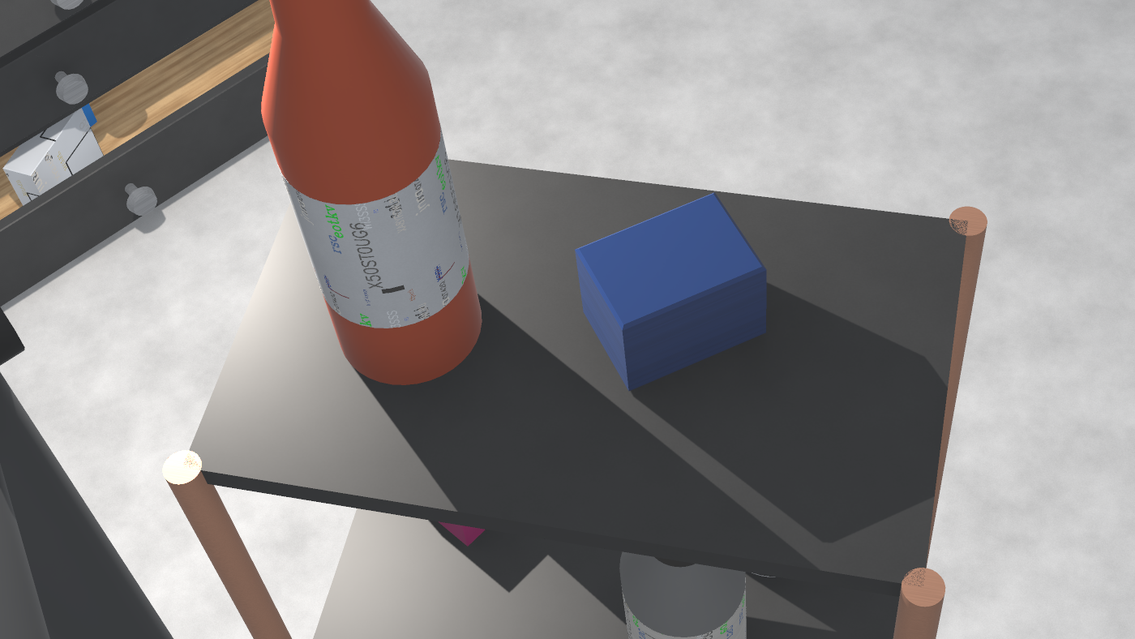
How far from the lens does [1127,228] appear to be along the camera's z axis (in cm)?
150.7

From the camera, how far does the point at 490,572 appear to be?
87.7cm

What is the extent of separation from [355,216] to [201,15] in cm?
103.7

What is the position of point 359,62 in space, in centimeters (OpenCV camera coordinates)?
(-6.8, -8.4, 56.3)

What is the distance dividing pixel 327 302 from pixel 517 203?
0.111 metres

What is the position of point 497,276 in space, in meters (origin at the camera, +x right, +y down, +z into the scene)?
(-0.030, -0.018, 0.720)

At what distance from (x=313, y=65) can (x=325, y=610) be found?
391 mm

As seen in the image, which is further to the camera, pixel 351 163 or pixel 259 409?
pixel 259 409

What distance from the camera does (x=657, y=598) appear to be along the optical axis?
746mm

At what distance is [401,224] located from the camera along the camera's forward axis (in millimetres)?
614

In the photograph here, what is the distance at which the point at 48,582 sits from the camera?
768 mm

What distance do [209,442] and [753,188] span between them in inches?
37.61

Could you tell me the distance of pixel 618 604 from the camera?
860 millimetres

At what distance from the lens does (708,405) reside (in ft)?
2.211

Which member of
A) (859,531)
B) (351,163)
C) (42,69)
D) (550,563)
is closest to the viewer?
(351,163)

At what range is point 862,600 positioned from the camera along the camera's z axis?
0.850m

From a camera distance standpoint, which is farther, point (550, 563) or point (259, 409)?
point (550, 563)

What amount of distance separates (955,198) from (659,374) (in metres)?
0.928

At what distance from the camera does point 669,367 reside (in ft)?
2.227

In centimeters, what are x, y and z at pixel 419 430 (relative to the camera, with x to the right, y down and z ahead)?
(-5.9, 4.4, 67.9)

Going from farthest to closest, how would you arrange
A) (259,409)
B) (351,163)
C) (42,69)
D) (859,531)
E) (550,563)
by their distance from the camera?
(42,69) > (550,563) > (259,409) > (859,531) > (351,163)

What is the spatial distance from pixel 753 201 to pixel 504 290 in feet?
0.373
